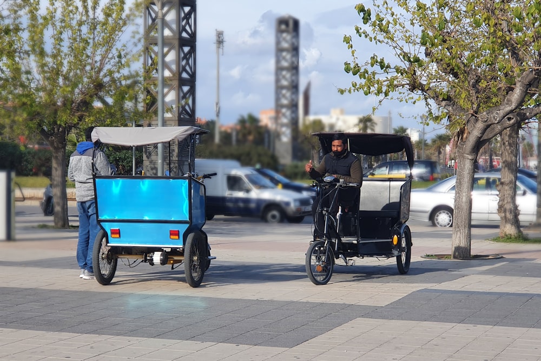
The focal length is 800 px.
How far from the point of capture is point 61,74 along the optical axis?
762 inches

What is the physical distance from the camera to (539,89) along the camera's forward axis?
43.2 feet

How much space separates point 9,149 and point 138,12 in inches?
274

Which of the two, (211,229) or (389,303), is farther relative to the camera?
(211,229)

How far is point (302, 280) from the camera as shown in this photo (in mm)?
10844

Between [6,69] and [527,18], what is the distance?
477 inches

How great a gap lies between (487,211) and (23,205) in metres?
14.1

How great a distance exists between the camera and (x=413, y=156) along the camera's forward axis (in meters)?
12.5

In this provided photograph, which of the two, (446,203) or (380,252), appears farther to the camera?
(446,203)

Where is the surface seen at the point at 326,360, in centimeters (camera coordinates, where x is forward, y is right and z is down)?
(613, 43, 137)

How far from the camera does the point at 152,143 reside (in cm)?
1020

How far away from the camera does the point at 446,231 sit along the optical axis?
67.3 ft

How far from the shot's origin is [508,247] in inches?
644

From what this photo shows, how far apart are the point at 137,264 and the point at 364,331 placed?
5905 millimetres

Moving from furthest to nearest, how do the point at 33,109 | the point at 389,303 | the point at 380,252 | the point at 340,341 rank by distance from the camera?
the point at 33,109, the point at 380,252, the point at 389,303, the point at 340,341

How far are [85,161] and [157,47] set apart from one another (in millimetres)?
8484

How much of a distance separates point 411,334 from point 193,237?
3.58m

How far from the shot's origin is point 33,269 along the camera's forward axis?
467 inches

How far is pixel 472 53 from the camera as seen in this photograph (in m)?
13.1

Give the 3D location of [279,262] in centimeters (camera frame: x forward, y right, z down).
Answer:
(1308, 15, 134)

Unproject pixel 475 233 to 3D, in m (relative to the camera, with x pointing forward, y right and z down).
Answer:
(20.00, 5.10, 1.32)

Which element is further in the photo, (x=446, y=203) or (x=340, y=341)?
(x=446, y=203)

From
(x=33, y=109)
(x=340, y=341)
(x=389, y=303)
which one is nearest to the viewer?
(x=340, y=341)
